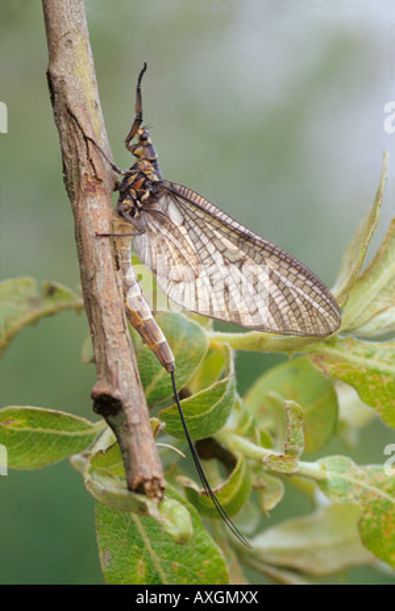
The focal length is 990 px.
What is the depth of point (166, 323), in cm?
7.7
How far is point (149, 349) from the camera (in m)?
0.076
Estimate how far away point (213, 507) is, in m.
0.078
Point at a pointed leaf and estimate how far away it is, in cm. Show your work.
Location: (358, 245)
Edges: (339, 304), (387, 156)
Span in pixels = √((387 − 339)² + (304 − 156)²) = 156 px
Actual span ≈ 1.3 cm
Depth = focal length × actual span / span in pixels = 990 × 1.3 / 156 = 8.2 cm
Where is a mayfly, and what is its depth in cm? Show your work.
Location: (207, 265)
Edges: (88, 138), (246, 541)
Span in pixels = √((246 − 88)² + (541 − 138)²) = 433 px
Actual span ≈ 3.6 cm
Depth = focal length × actual span / span in pixels = 990 × 3.6 / 433 = 8.2 cm
